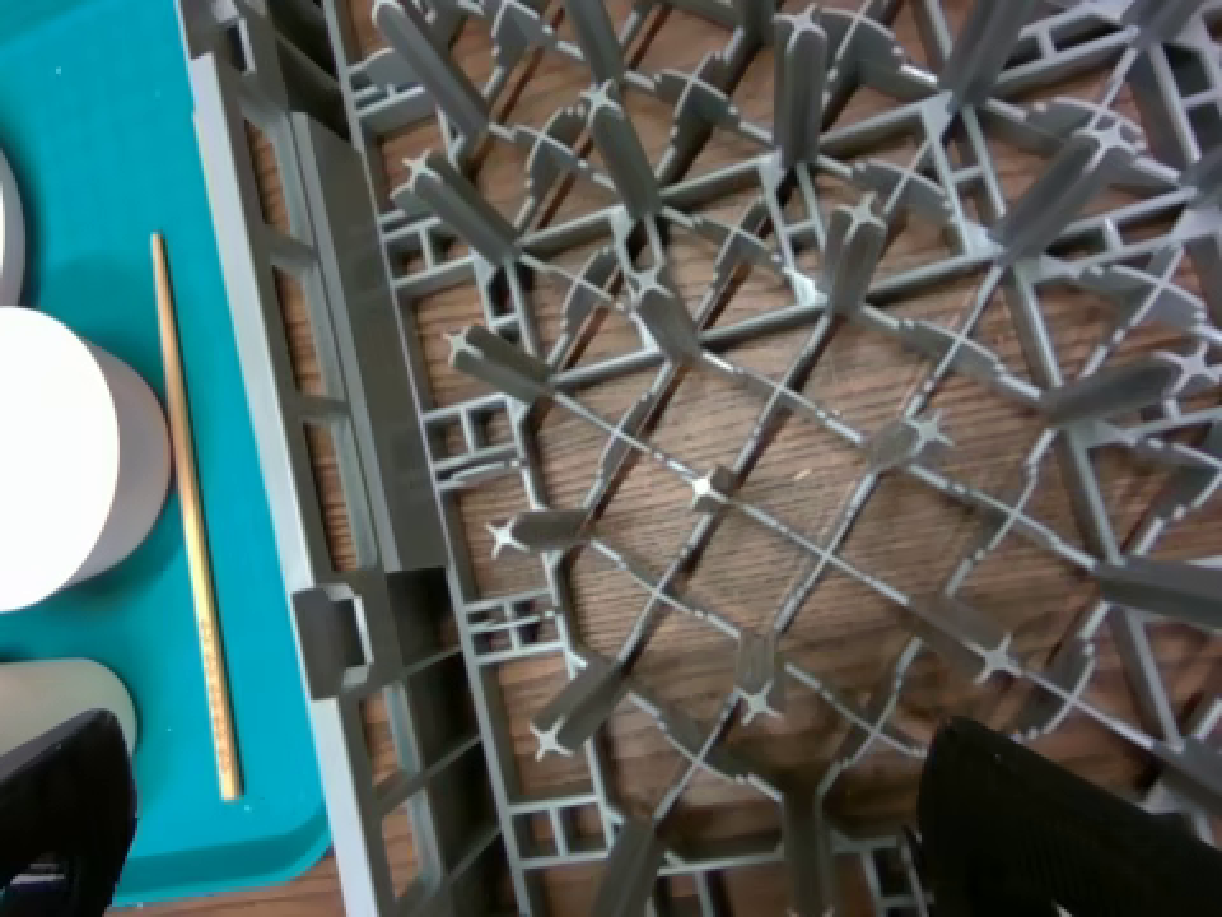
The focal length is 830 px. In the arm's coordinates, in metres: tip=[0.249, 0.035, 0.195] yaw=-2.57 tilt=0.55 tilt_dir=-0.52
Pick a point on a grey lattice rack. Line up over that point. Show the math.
Grey lattice rack: at (288, 383)
Going straight down, the gripper lands at: (678, 587)
Offset right in the image ≈ -0.100 m
Offset up in the image ≈ 0.062 m
Image right, in the arm's axes = (cos(yaw), sin(yaw)) = (cos(-2.57), sin(-2.57)) = (-0.841, -0.541)
Image up, in the arm's axes = (-sin(yaw), cos(yaw)) = (0.541, -0.841)
Move = offset right × image right + offset up × image up = -0.100 × (-0.841, -0.541) + 0.062 × (0.541, -0.841) = (0.118, 0.002) m
Target = tip + move = (0.249, 0.035) + (0.118, 0.002) = (0.367, 0.037) m
Length of the move = √(0.118² + 0.002²) = 0.118 m
Lined up to begin with (within 0.02 m)? 0.118 ≥ 0.02, so no
